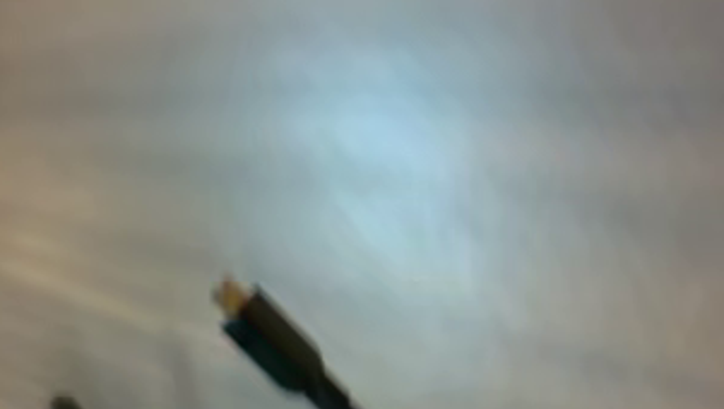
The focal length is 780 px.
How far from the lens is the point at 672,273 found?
12.35 inches

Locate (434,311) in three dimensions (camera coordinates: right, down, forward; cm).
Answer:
(3.2, 5.0, 36.7)

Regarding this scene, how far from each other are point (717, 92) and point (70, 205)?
1.346 feet

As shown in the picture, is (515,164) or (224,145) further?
(224,145)

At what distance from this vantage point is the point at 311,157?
421mm

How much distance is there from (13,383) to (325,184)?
327mm

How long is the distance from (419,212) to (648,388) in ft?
0.411

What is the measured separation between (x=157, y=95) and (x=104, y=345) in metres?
0.170

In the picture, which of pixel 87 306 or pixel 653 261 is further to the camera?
pixel 87 306

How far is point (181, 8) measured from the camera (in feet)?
1.628

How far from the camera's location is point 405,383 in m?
0.370

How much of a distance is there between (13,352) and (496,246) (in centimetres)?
40.3

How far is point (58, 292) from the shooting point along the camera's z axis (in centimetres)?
53.9

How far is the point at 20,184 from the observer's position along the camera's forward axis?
585 millimetres

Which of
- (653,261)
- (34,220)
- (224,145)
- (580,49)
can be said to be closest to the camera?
(653,261)

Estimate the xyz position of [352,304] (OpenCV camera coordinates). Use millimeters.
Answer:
(-6, 50, 393)

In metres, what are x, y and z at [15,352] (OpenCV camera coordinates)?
(-0.268, 0.113, 0.565)

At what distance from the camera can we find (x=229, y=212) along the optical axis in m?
0.450

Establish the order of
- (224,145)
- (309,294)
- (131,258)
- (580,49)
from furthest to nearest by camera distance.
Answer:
(131,258)
(224,145)
(309,294)
(580,49)

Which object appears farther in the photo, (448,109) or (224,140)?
(224,140)

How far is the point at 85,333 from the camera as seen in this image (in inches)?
20.35

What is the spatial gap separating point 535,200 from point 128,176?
0.914 ft

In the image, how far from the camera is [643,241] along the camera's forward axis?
0.321m
